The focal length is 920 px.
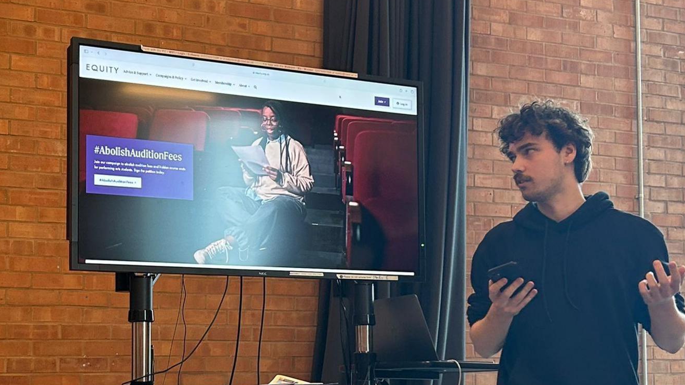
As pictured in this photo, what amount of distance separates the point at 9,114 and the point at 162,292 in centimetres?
86

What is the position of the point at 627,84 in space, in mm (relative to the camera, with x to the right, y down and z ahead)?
(1357, -513, 4353)

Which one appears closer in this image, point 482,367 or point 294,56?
point 482,367

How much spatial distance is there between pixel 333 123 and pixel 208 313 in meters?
1.10

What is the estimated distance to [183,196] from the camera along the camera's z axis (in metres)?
2.54

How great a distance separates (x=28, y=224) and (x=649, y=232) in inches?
84.6

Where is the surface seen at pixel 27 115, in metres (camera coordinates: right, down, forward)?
(-1.15, -0.28, 3.36)

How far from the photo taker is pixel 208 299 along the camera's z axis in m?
3.55

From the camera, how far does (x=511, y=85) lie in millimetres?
4145

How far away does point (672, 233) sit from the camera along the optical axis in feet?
14.2

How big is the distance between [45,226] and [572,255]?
191cm

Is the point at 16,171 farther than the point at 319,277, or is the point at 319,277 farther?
the point at 16,171

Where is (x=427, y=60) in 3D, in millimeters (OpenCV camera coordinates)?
(350, -545, 3777)

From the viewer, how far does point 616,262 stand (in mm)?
2473

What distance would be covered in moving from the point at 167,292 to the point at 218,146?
107cm

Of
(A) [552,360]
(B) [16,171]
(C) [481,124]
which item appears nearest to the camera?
(A) [552,360]

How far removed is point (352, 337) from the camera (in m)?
3.50

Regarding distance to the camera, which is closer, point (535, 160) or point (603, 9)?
point (535, 160)

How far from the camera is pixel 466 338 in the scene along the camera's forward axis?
3.94 m

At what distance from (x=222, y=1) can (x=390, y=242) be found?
140cm

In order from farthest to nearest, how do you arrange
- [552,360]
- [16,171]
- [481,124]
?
[481,124], [16,171], [552,360]

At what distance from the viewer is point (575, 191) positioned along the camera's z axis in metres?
2.60

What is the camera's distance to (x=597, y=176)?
4234mm
